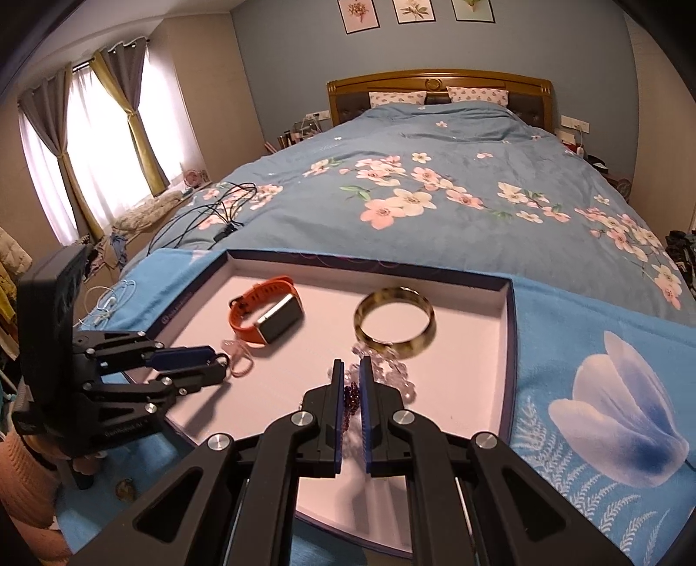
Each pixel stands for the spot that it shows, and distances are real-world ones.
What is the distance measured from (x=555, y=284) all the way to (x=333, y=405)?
0.366m

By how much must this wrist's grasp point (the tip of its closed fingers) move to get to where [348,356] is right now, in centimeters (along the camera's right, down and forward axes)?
(-0.2, 0.3, 6.1)

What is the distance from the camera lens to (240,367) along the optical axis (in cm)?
19.9

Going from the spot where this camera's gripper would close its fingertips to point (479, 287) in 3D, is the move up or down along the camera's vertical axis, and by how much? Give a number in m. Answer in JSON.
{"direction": "up", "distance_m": 0.047}

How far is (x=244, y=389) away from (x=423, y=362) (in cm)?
13.3

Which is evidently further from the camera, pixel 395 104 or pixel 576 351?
pixel 395 104

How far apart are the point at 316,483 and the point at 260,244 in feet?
1.438

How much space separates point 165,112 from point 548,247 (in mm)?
2966

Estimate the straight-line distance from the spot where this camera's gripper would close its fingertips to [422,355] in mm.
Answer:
71

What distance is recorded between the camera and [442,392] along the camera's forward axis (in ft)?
0.513

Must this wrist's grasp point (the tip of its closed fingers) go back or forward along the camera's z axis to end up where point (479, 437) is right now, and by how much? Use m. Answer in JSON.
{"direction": "back", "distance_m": 0.063}

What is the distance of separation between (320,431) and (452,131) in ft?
4.890

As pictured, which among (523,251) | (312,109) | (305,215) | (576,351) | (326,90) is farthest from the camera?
(312,109)

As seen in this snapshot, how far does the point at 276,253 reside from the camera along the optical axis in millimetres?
264

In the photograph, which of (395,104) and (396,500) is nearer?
(396,500)

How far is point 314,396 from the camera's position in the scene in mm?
96

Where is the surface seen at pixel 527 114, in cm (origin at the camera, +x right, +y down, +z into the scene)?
(123.7, -130.3, 120.0)

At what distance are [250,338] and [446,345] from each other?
0.497 ft

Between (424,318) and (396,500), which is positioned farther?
(424,318)

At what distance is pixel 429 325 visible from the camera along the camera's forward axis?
18.5 cm

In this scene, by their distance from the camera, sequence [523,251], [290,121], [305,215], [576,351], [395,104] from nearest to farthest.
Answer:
[576,351] < [523,251] < [305,215] < [395,104] < [290,121]

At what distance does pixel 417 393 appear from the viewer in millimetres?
160

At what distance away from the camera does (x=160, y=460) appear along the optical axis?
0.464 ft

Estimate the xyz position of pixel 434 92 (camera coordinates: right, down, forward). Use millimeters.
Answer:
(620, -1525, 1432)

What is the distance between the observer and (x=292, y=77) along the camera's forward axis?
181.6cm

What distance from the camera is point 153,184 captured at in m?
1.780

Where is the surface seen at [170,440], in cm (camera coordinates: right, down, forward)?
(-14.1, 11.0, 15.5)
